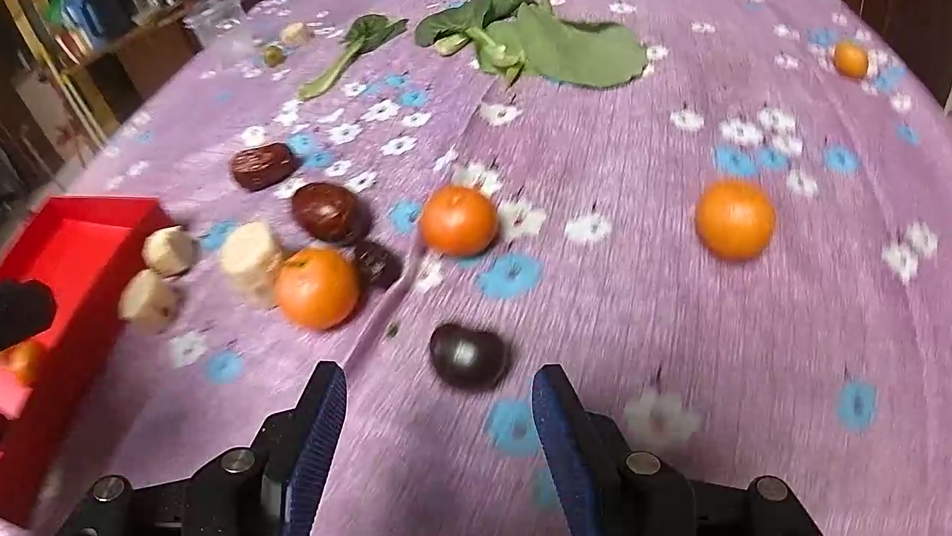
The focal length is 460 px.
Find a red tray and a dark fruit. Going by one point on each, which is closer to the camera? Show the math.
Red tray: pixel (81, 246), depth ~ 30.7 cm
Dark fruit: pixel (465, 357), depth ~ 15.3 cm
Compare the depths: 15.3 < 30.7
Closer: dark fruit
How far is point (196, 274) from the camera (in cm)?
24.5
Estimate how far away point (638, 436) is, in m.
0.137
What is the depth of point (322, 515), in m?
0.142
